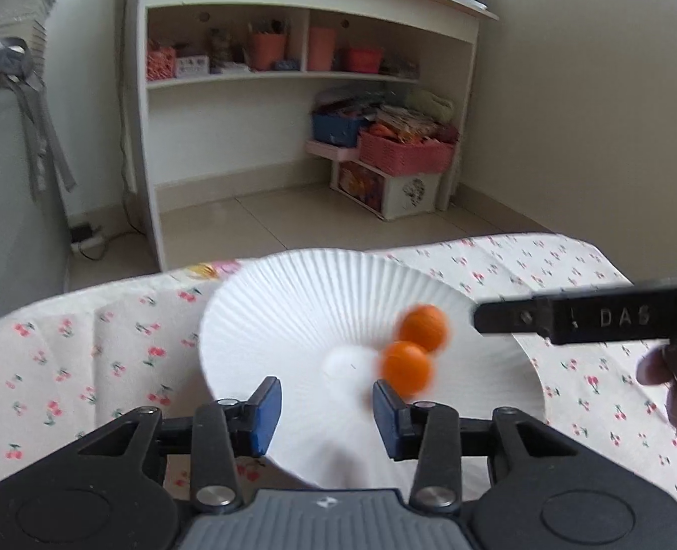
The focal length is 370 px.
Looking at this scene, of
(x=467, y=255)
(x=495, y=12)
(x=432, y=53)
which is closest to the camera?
(x=467, y=255)

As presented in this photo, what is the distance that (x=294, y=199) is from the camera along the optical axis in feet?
4.173

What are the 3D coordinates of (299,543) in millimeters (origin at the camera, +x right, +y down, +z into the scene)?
(-6, 41, 47)

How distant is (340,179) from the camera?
1331 millimetres

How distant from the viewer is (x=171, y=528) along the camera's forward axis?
4.5 centimetres

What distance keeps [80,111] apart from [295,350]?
1000mm

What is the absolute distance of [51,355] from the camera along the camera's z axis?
211mm

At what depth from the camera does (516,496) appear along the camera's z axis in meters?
0.054

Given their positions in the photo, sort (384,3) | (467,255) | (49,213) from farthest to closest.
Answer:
1. (384,3)
2. (49,213)
3. (467,255)

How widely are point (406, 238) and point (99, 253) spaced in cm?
89.8

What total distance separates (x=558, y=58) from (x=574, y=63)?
2.08 inches

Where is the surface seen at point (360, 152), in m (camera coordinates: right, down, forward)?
(0.072, -0.401, 1.172)

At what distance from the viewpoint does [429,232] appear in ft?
3.820

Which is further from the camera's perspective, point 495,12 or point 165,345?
point 495,12

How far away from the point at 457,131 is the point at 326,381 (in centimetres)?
113.0

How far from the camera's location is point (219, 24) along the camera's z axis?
87.2 cm

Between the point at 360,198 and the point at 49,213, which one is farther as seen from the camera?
the point at 360,198

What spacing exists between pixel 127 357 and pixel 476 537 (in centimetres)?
24.5

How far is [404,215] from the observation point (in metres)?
1.228

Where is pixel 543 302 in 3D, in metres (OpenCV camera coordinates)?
(0.083, 0.010, 0.135)

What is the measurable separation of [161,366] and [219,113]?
1.058m

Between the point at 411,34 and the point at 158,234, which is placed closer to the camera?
the point at 158,234

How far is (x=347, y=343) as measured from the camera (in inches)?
9.84
